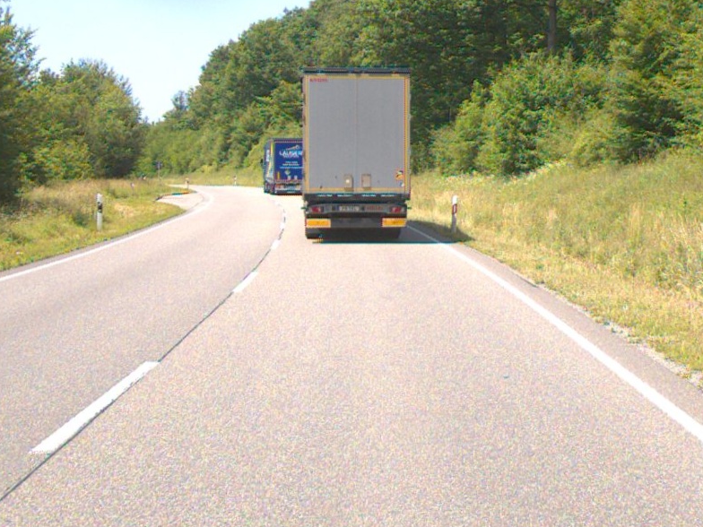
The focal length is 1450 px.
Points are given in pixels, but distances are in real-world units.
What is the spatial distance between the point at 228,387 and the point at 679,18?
132 ft

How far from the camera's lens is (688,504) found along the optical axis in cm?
694

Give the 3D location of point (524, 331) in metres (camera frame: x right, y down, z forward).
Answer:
(1.77, 0.67, 14.84)

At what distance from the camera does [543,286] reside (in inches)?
825

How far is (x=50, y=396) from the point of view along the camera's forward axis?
1047 centimetres

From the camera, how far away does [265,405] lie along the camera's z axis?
9.99 m

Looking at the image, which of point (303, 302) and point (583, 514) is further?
point (303, 302)

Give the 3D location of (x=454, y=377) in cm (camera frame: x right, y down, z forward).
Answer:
(81, 85, 1143)

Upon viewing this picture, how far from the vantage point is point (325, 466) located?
792 cm

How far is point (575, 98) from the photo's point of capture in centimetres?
6520

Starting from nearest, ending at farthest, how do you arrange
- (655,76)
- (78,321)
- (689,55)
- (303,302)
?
(78,321), (303,302), (689,55), (655,76)

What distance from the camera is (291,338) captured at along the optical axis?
1435 cm

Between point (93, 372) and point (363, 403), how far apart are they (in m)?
2.76

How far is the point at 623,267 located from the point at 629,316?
8244mm

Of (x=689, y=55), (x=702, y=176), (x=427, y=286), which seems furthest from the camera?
(x=689, y=55)

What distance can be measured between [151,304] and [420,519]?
1206 centimetres

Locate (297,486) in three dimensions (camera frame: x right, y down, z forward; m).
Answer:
(-0.27, 1.07, 7.43)

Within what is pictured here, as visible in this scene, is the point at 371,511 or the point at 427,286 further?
the point at 427,286

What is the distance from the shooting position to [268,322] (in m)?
15.9

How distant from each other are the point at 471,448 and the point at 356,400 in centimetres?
198

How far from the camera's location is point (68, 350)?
525 inches

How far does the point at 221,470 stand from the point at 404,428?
5.02ft

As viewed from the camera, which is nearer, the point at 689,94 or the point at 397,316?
the point at 397,316
